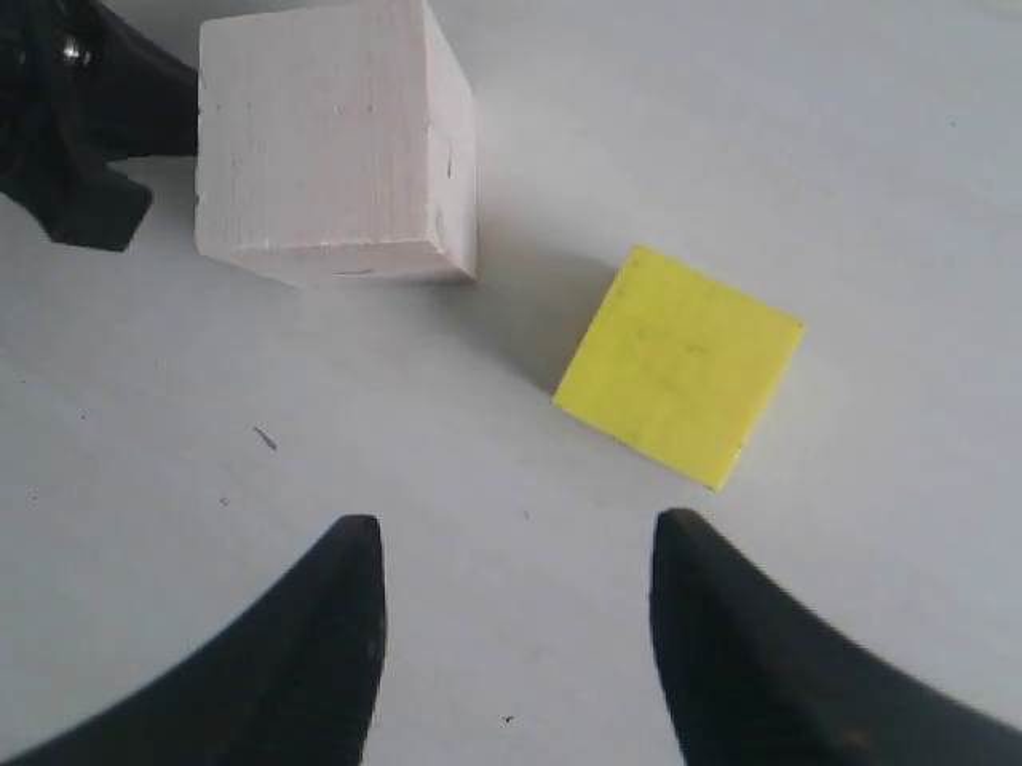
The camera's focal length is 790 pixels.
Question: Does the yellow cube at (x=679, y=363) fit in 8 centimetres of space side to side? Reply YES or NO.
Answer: YES

